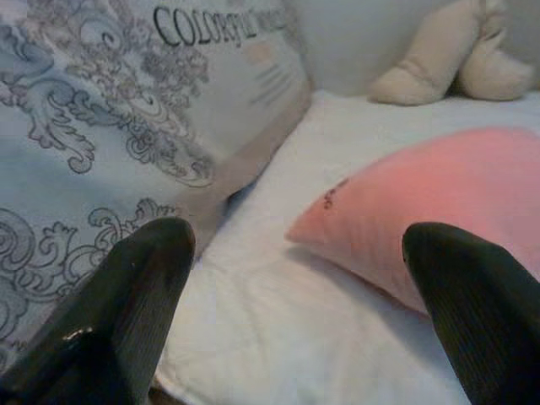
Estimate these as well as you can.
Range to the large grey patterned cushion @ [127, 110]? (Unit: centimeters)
40.9 centimeters.
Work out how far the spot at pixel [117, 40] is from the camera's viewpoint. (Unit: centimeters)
43.6 centimeters.
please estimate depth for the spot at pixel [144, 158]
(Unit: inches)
16.2 inches.
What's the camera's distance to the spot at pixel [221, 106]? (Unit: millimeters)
610 millimeters.
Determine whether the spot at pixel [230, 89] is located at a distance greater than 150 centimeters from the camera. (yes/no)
No.
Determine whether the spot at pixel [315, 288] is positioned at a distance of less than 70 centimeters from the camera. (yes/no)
Yes.
